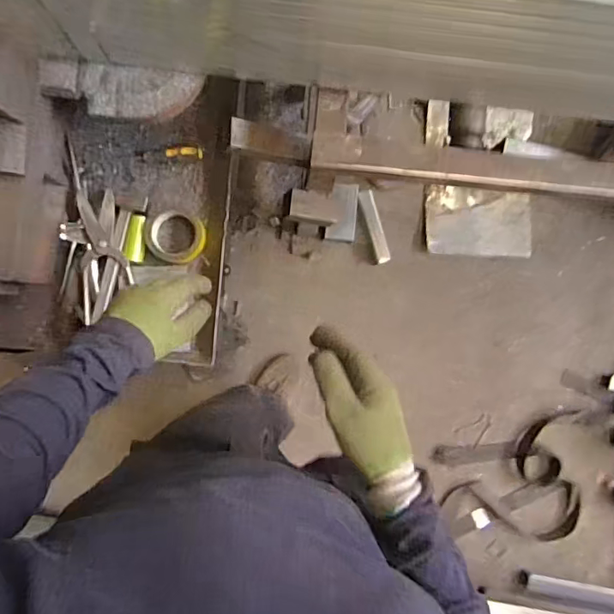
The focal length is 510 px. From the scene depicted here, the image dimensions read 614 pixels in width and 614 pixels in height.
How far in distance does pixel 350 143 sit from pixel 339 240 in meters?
0.634

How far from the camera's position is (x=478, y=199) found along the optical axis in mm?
1464

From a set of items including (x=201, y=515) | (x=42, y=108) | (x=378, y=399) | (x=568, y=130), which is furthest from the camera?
(x=568, y=130)

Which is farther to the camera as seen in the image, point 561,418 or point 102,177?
point 561,418

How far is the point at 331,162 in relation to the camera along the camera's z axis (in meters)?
0.789

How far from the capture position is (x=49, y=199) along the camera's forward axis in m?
0.850

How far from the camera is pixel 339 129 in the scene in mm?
798

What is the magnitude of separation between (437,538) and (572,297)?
124.7 cm

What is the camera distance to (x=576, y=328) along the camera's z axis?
1.478m

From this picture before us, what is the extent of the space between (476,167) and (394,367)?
30.26 inches

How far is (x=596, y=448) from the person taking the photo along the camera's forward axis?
4.878ft

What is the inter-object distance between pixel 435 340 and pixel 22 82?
1.142m

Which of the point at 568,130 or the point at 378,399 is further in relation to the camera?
the point at 568,130

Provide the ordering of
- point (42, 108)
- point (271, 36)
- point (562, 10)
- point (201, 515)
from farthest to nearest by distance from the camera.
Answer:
1. point (562, 10)
2. point (271, 36)
3. point (42, 108)
4. point (201, 515)

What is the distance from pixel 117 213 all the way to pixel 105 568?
777mm

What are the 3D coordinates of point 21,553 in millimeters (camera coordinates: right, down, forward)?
(-131, 113, 243)

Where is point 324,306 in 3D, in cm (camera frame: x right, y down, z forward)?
(5.2, -0.2, 146.7)

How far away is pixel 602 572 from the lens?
4.949 feet

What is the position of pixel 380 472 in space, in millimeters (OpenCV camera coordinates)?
(70, 156, 485)

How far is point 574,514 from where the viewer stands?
4.796 ft

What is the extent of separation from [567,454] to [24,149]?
152.6 cm

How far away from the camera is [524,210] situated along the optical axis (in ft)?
4.822
